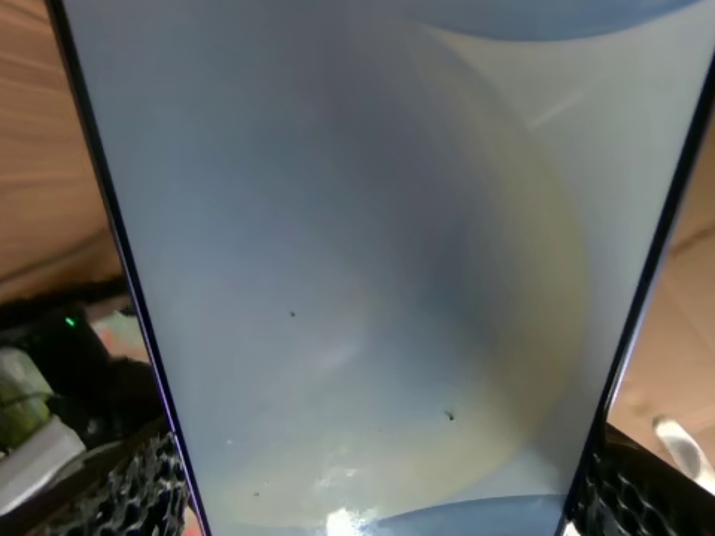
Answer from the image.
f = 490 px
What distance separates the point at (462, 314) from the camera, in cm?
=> 7.3 centimetres or so.
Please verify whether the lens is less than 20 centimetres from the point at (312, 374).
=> Yes
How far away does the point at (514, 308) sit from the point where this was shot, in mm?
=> 73 millimetres, roughly.
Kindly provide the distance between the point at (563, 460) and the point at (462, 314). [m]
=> approx 0.035 metres
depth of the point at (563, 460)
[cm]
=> I'd say 8.2 centimetres.
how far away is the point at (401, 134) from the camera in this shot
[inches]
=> About 2.4 inches from the camera.
